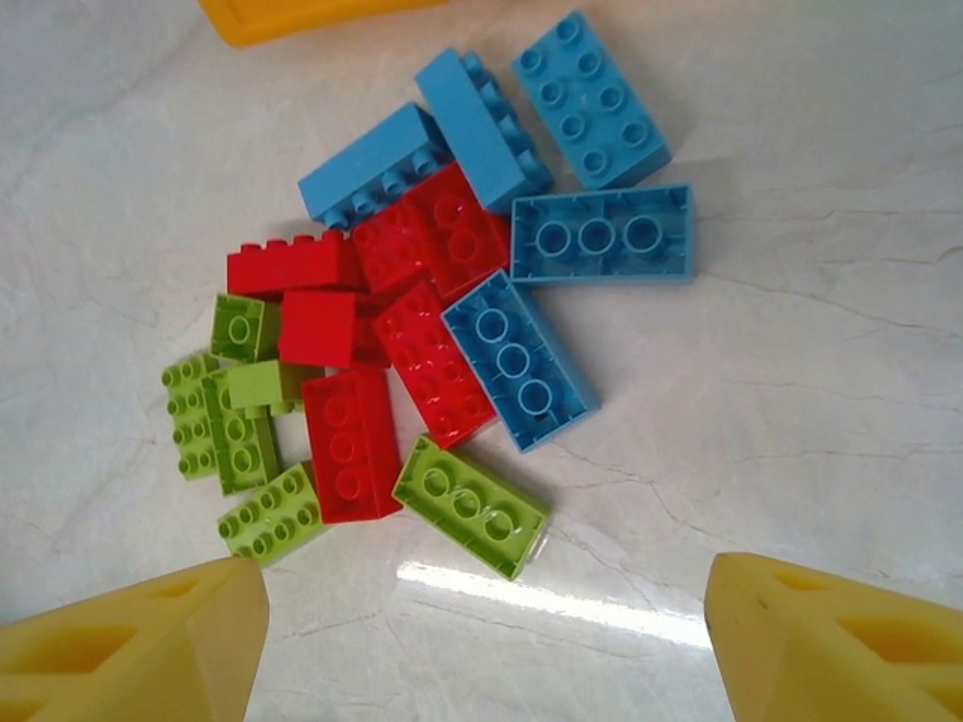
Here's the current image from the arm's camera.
Prompt: Edge to edge, how wide is the light-blue brick seen at x=402, y=149?
Response: 28 millimeters

Prompt: Quick question, how long is the light-blue brick seen at x=402, y=149?
Response: 66 millimeters

Prompt: Roughly how long would you say the green lego seen at x=456, y=495 is?
Response: 65 millimeters

Prompt: Give the depth of the blue brick seen at x=604, y=128 relative to the camera.
Response: 212 millimeters

Prompt: how far is it the green lego seen at x=456, y=495 to the light-blue brick seen at x=402, y=149
Response: 141 millimeters

Prompt: Depth of the green lego seen at x=456, y=495 from the viewer?
Response: 244 millimeters

